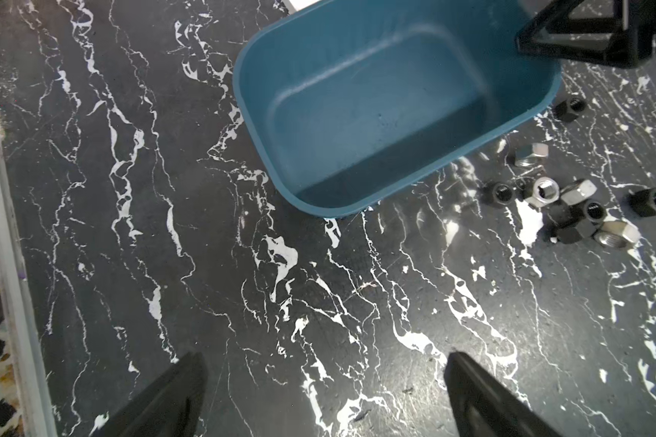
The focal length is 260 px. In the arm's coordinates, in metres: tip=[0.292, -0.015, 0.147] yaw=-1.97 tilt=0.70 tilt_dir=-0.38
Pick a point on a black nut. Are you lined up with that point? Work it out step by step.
Black nut: at (569, 109)
Going straight down, the gripper lands at: (330, 317)
Gap right in the image: about 0.235 m
Gap up in the image: about 0.182 m
Image right, in the arm's axes = (cos(yaw), sin(yaw)) = (cos(-1.97), sin(-1.97)) = (-0.389, -0.921)
Image up, in the arm's axes = (-sin(yaw), cos(yaw)) = (0.921, -0.389)
Move = gap right * image right + gap up * image up = 0.235 * (-0.389, -0.921) + 0.182 * (0.921, -0.389) = (0.076, -0.287) m
New position = tip + move = (0.292, -0.015) + (0.076, -0.287) = (0.368, -0.302) m
Length of the move = sqrt(0.076^2 + (-0.287)^2) = 0.297 m
Lined up (within 0.02 m)? 0.297 >= 0.02, so no
